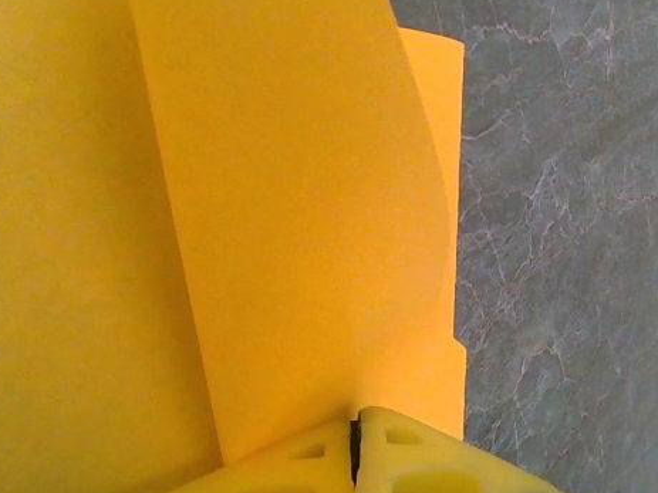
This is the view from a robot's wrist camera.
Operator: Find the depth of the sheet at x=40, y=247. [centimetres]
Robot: Roughly 6.1 centimetres from the viewpoint.
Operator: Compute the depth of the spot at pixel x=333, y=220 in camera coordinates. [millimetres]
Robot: Somewhere near 79 millimetres.
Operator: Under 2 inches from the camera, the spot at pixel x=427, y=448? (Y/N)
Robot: N.
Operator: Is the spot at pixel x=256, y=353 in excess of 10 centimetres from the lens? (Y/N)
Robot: N.
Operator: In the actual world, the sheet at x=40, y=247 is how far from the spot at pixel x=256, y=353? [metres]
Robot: Just about 0.030 metres.
